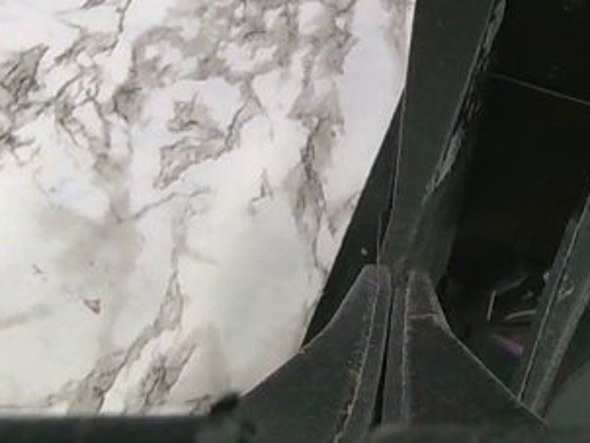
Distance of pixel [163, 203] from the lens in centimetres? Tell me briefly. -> 44.3 cm, roughly.
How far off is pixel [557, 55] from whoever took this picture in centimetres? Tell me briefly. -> I'd say 17.7 cm.
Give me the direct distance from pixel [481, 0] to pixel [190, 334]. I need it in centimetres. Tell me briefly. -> That's roughly 29.0 cm.
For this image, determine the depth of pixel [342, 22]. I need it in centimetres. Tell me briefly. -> 59.9 cm, roughly.
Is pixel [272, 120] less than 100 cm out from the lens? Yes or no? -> Yes
